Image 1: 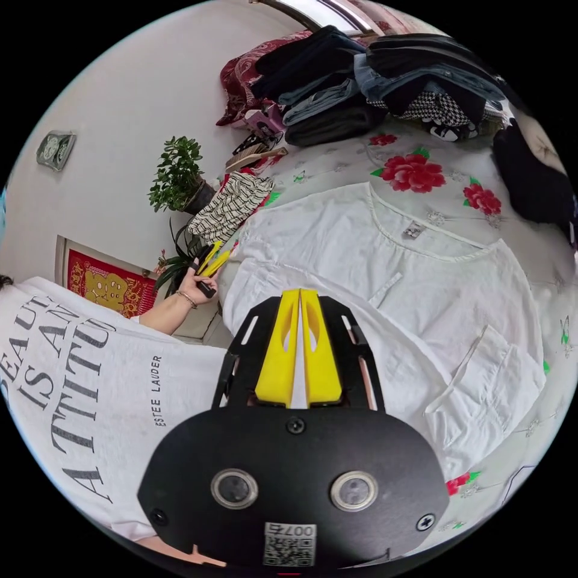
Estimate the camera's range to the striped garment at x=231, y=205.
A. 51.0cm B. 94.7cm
A
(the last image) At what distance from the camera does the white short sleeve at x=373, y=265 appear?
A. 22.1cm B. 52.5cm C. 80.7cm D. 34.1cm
A
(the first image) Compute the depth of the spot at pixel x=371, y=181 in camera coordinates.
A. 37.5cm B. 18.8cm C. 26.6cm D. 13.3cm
C
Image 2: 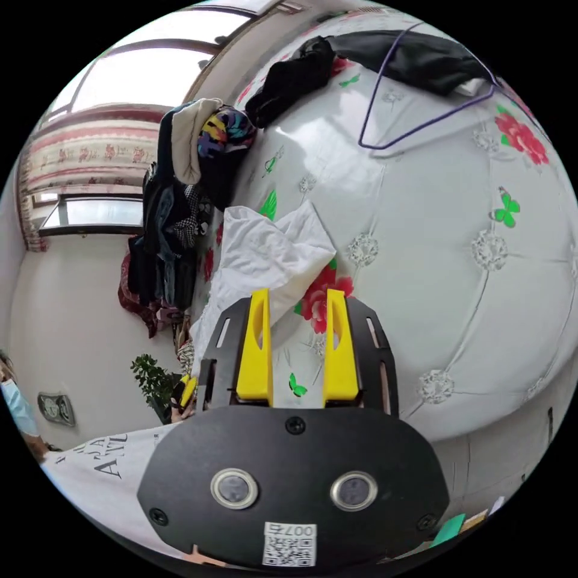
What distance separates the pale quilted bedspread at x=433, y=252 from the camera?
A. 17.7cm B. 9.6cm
B
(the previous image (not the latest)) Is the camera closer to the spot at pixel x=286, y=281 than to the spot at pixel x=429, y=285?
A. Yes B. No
B
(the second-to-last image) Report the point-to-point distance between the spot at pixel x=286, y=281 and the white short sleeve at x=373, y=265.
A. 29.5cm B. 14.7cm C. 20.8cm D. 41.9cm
B
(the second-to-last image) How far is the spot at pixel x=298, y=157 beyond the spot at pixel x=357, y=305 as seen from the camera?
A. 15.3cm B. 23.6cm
B
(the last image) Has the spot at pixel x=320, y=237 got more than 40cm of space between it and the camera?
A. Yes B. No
B
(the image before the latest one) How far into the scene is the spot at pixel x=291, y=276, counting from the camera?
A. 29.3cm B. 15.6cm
A
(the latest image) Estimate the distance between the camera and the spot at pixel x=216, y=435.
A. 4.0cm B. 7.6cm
A
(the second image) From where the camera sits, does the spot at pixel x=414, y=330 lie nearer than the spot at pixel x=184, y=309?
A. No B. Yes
B
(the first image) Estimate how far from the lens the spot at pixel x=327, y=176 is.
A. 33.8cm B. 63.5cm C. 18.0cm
A
